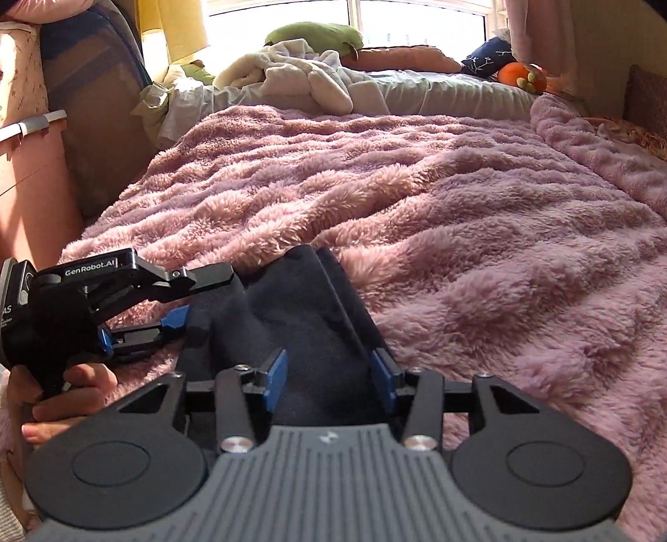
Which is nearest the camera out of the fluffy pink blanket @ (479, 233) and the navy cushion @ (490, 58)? the fluffy pink blanket
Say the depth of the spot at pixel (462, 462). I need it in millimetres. about 49 mm
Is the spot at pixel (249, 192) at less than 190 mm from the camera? no
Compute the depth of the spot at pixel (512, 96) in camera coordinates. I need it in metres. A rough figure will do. about 0.76 m
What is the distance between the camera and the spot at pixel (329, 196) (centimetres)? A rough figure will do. about 30 cm
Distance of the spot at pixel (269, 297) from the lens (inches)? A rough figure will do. about 8 in
